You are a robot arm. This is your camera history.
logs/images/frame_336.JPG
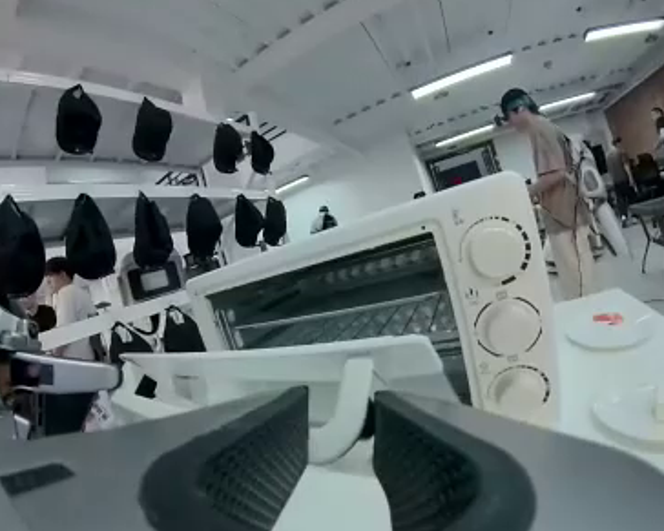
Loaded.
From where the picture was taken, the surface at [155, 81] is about 161.6 centimeters away.
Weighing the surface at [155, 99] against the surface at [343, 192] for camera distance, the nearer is the surface at [155, 99].
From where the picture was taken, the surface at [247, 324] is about 38.5 centimeters away.
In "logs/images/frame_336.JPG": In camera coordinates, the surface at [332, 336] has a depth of 31.9 centimeters.
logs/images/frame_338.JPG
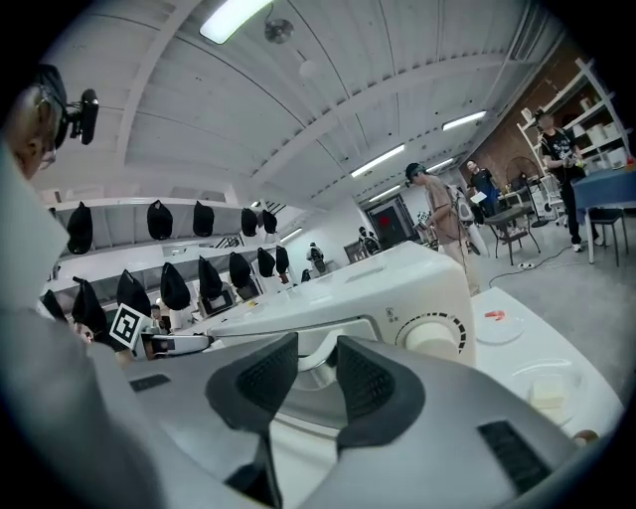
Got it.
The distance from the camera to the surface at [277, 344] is 8.6 centimeters.
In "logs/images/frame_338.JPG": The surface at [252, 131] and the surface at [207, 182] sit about 88.5 centimeters from each other.
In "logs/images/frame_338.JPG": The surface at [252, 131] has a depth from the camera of 144.4 centimeters.
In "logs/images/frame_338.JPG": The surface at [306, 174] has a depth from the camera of 288.6 centimeters.
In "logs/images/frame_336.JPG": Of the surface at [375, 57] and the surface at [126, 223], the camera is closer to the surface at [126, 223].
